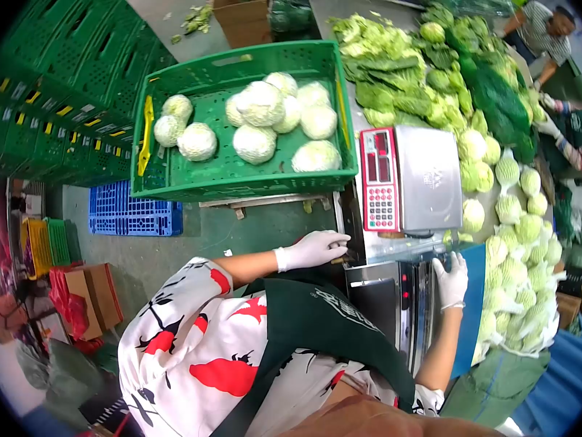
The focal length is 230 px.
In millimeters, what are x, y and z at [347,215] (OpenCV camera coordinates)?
(337, -19, 1313)

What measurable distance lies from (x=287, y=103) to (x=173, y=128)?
1.142 ft

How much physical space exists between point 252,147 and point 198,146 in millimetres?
174

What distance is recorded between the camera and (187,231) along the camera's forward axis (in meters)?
1.479

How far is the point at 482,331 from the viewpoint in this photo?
53.8cm

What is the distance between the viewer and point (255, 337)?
21.3 cm

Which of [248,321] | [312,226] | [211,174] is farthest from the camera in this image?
[312,226]

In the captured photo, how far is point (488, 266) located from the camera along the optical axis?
56.5 centimetres

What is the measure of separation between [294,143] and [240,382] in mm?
657

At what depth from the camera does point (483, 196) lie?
2.033ft

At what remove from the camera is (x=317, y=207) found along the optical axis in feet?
4.694

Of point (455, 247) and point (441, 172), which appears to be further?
point (455, 247)

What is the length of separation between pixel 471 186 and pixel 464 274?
352mm

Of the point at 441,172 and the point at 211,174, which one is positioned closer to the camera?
the point at 441,172

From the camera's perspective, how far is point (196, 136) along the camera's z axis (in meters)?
0.588

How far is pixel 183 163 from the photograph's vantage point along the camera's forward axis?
71.1 centimetres

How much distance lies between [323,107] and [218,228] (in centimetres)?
109.0

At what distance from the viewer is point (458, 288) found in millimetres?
379

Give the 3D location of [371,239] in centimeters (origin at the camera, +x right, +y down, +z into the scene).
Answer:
(24.8, 6.6, 65.8)

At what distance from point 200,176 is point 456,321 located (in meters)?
0.838

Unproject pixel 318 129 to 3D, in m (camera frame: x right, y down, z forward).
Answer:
(0.077, -0.250, 0.597)

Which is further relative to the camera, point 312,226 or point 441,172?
point 312,226

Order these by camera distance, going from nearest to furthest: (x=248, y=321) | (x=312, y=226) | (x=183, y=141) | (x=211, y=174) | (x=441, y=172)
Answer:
(x=248, y=321), (x=441, y=172), (x=183, y=141), (x=211, y=174), (x=312, y=226)
